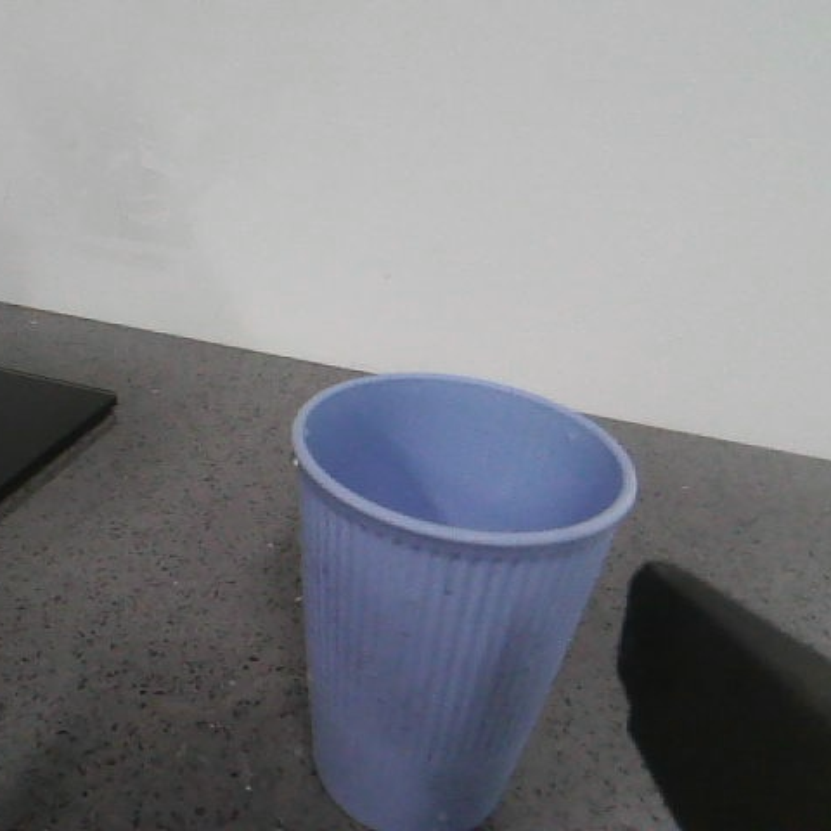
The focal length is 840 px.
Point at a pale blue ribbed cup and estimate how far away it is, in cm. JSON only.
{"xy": [464, 501], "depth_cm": 24.2}
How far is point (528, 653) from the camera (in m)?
0.19
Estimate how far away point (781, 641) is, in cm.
9.1
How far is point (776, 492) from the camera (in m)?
0.41
